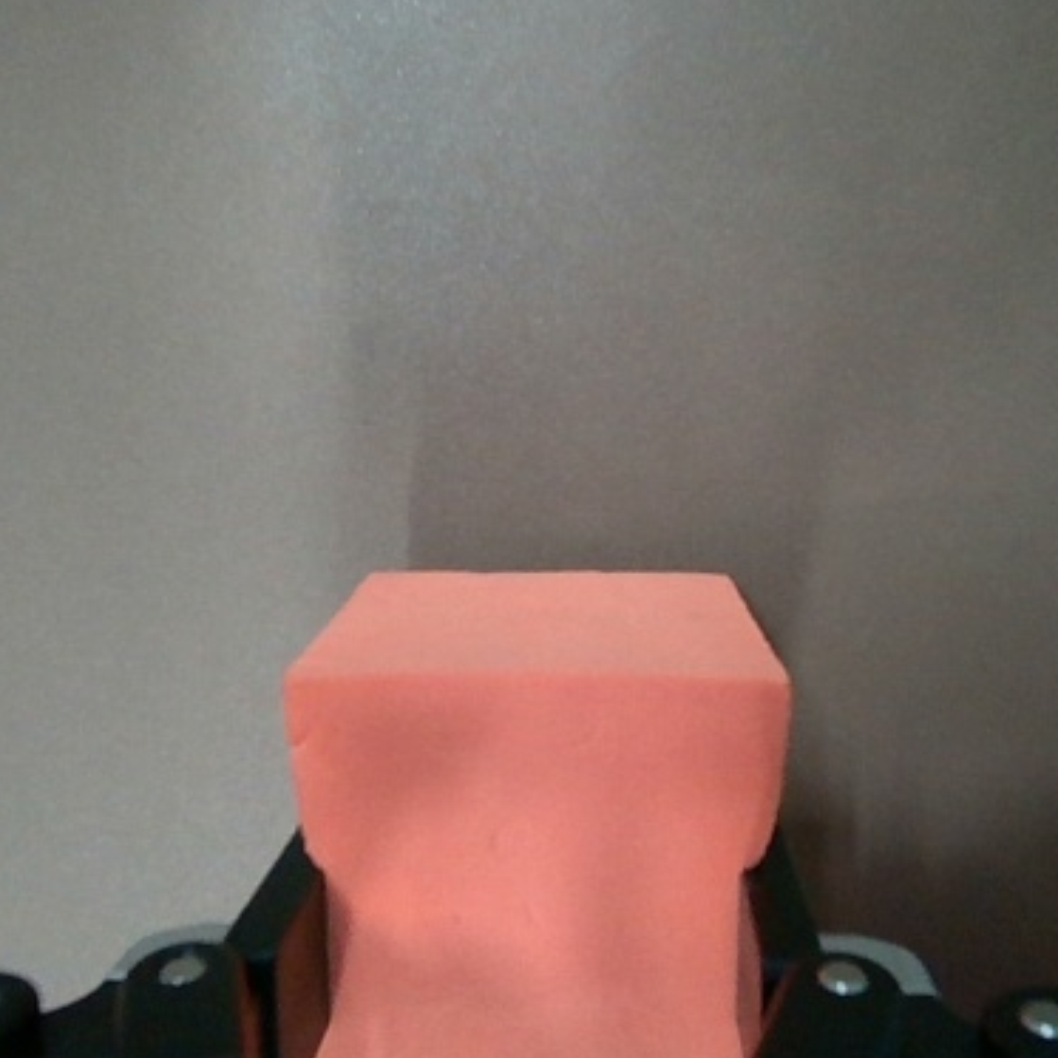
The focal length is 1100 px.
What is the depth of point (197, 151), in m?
0.20
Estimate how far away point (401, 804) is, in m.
0.13
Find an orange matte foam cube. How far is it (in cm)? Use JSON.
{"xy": [540, 753], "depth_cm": 13.2}
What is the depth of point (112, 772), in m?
0.21
